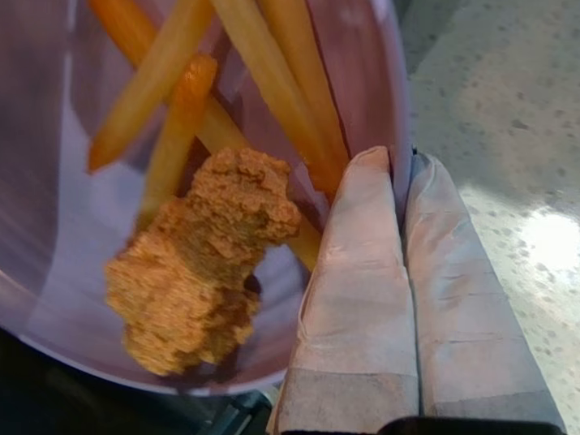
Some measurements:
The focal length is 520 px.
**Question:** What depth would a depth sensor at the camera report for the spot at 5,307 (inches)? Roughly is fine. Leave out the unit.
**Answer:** 8

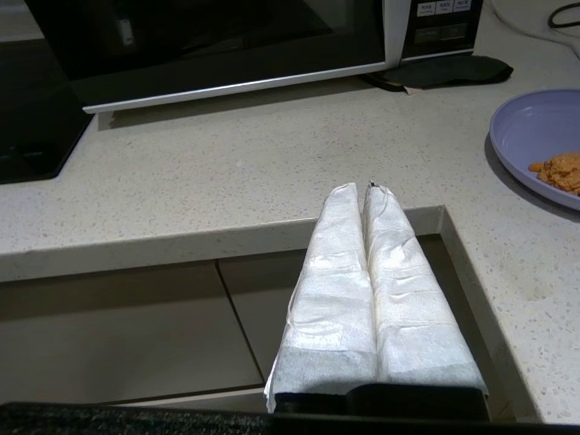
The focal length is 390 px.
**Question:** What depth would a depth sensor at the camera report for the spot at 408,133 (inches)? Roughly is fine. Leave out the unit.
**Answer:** 16

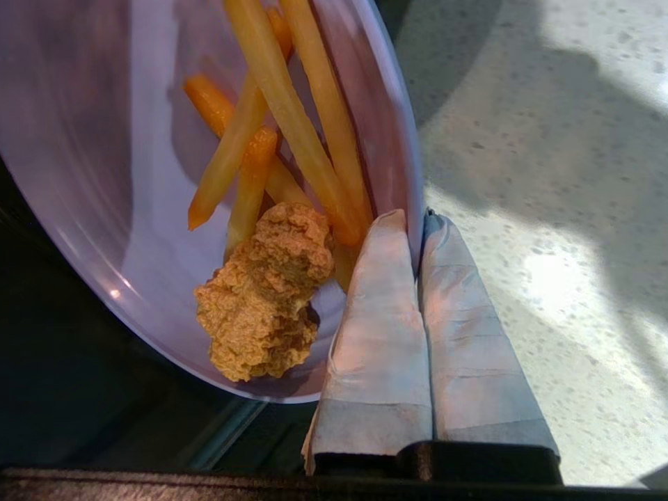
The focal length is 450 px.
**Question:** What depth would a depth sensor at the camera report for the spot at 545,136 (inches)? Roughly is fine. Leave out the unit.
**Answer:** 7

